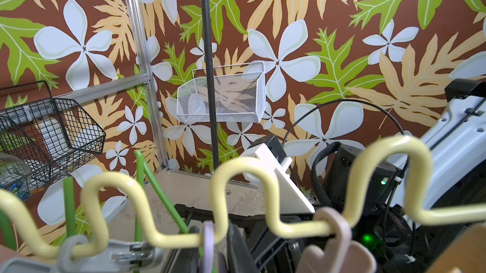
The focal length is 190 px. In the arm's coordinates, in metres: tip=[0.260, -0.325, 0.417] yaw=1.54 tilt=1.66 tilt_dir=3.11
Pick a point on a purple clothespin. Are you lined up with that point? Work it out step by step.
Purple clothespin: at (208, 259)
Going straight down, the gripper lands at: (215, 236)
Error right in the image ~ -0.001 m
Error up in the image ~ -0.019 m
Image right, in the arm's axes = (cos(yaw), sin(yaw)) = (cos(1.54), sin(1.54)) = (0.031, 1.000)
Image up, in the arm's axes = (-sin(yaw), cos(yaw)) = (-1.000, 0.031)
Move = error right * image right + error up * image up = -0.001 * (0.031, 1.000) + (-0.019) * (-1.000, 0.031) = (0.019, -0.002) m
New position = tip + move = (0.260, -0.325) + (0.019, -0.002) = (0.279, -0.327) m
Length of the move = sqrt(0.019**2 + (-0.002)**2) = 0.019 m
Lined up (within 0.02 m)? 0.019 < 0.02, so yes
